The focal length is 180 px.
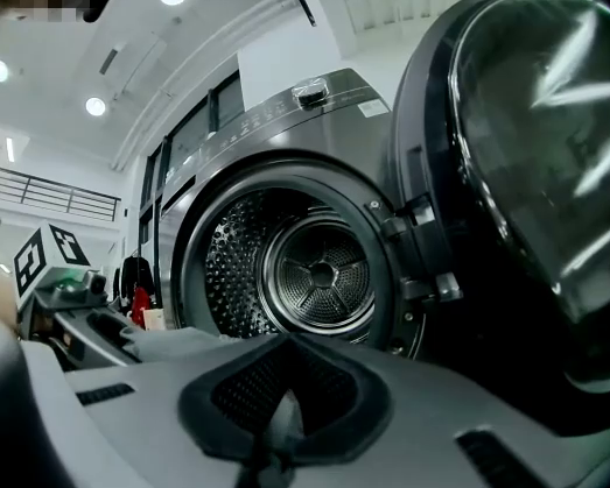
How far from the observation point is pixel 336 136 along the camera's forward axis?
0.230 m

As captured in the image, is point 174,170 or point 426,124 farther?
point 174,170

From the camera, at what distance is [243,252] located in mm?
675

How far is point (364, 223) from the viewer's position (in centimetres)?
21.9

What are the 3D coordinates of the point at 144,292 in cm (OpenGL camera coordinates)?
(-245.9, -75.9, -201.8)

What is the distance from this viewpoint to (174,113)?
2669mm

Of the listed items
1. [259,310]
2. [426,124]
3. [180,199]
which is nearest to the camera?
[426,124]

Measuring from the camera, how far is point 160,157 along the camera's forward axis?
2.905 meters

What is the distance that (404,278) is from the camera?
18.5cm

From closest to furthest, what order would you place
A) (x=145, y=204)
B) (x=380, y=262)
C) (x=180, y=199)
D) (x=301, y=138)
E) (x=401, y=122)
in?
(x=401, y=122), (x=380, y=262), (x=301, y=138), (x=180, y=199), (x=145, y=204)

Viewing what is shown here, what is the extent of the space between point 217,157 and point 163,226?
9.67 inches

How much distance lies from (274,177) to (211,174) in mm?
142

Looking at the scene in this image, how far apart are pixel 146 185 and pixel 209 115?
229.7cm

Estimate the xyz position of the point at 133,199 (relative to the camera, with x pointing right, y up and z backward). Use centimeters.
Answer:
(-380.5, 102.1, -283.6)

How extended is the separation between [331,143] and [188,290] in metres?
0.402

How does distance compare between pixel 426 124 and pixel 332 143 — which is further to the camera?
pixel 332 143

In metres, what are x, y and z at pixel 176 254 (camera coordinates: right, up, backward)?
(-0.288, -0.023, -0.336)

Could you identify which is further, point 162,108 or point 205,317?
point 162,108

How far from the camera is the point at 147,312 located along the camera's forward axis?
0.951 meters

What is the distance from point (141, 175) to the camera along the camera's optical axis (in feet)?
9.988

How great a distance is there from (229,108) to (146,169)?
264.7 centimetres

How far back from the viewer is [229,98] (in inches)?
100.58

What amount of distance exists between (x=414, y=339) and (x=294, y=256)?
614mm
